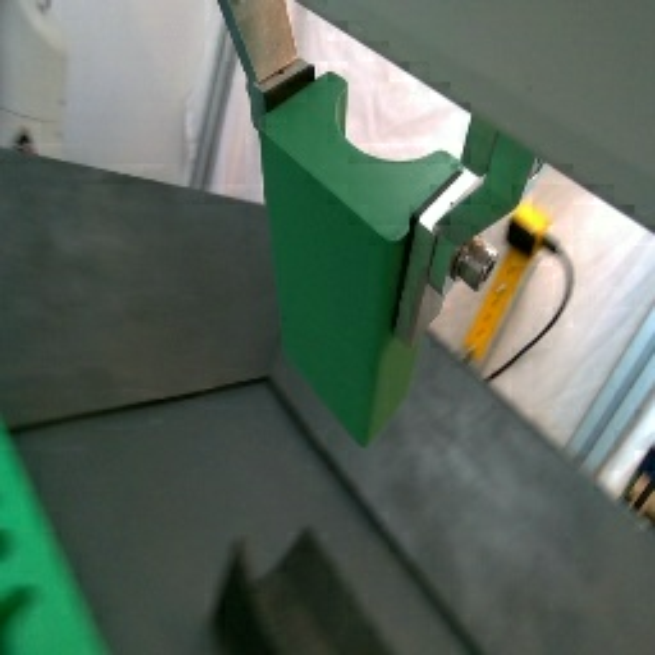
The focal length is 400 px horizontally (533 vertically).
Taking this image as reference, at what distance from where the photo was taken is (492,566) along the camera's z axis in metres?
0.445

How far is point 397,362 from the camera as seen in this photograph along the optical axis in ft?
0.489

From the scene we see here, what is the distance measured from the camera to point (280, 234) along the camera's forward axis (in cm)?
14.4

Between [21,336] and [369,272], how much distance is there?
1.321ft

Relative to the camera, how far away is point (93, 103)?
2.866 feet

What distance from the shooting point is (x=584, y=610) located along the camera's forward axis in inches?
16.30

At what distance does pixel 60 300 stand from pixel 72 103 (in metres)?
0.614

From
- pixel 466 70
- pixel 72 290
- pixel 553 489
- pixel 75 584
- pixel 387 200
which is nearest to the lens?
pixel 466 70

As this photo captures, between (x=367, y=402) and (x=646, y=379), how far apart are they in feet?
1.618

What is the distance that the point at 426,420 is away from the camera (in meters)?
0.528

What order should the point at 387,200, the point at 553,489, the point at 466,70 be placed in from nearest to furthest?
the point at 466,70 → the point at 387,200 → the point at 553,489

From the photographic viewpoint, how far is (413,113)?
70.5 cm

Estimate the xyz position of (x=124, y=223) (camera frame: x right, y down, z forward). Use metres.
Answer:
(-0.228, -0.093, 0.464)

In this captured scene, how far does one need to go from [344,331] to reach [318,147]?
0.047m

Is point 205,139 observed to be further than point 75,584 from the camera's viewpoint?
Yes

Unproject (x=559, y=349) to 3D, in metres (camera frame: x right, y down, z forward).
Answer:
(0.339, 0.020, 0.564)

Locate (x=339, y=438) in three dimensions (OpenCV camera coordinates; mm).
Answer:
(26, 109, 541)

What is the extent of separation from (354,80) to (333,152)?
0.723 meters

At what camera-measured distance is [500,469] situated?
19.16 inches

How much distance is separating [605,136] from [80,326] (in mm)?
466

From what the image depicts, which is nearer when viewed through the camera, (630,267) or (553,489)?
(553,489)

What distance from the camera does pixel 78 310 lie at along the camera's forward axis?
1.377 ft

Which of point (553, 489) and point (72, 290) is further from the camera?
point (553, 489)
